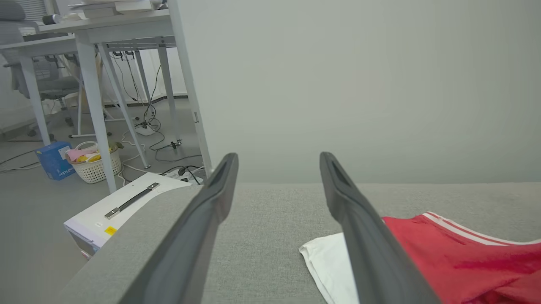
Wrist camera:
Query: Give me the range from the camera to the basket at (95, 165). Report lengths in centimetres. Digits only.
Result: 107.7
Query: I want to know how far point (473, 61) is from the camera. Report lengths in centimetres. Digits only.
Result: 45.3
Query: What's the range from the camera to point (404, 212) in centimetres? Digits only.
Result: 33.2
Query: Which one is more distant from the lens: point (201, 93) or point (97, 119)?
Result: point (97, 119)
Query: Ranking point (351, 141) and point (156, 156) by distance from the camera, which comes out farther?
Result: point (156, 156)
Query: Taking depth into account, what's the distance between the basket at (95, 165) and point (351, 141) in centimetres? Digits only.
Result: 126.9
